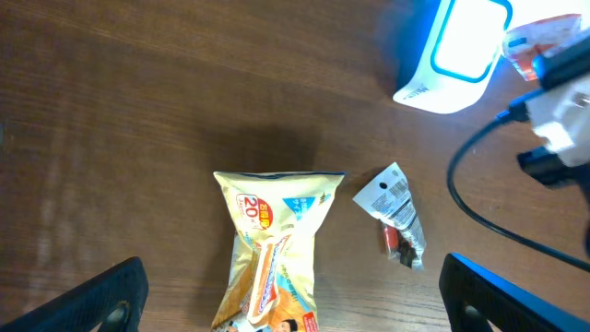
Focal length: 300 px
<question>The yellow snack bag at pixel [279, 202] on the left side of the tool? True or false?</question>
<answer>true</answer>
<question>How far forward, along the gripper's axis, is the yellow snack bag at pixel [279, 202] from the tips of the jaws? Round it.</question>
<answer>0.17 m</answer>
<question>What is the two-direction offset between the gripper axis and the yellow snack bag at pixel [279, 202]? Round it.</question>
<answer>left: 0.02 m / down: 0.08 m</answer>
